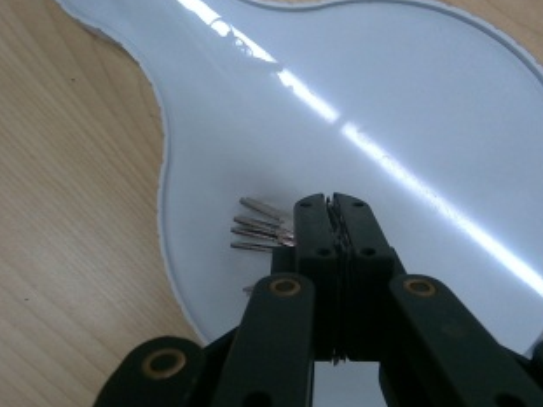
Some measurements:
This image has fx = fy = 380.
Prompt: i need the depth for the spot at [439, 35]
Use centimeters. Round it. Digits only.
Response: 14

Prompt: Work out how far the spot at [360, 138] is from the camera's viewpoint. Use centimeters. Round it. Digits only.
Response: 15

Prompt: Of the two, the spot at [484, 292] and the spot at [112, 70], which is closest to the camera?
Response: spot at [484, 292]

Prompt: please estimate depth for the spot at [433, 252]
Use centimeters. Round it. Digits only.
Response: 15

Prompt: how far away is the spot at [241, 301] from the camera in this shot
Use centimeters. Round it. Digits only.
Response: 16

